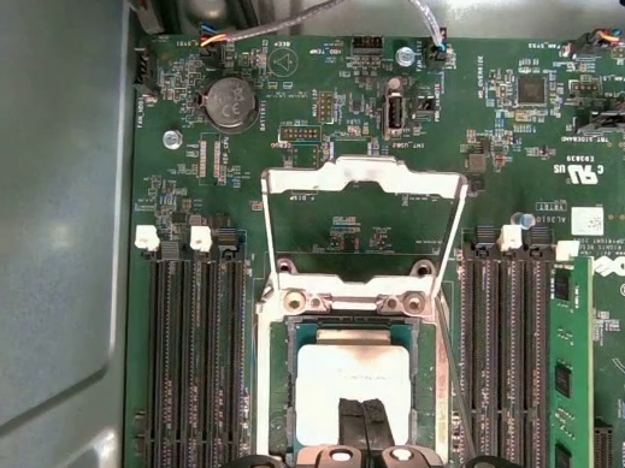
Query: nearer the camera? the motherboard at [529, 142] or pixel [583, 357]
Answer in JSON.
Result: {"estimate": "pixel [583, 357]"}
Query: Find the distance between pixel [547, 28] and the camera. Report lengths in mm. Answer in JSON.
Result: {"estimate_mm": 202}
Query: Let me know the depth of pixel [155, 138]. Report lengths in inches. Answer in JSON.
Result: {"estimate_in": 7.7}
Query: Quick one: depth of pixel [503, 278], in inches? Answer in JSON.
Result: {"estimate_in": 7.2}
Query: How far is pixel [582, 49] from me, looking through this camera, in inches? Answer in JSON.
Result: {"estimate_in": 7.2}
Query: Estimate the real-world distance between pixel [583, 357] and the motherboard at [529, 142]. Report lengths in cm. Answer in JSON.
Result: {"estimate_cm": 8.5}
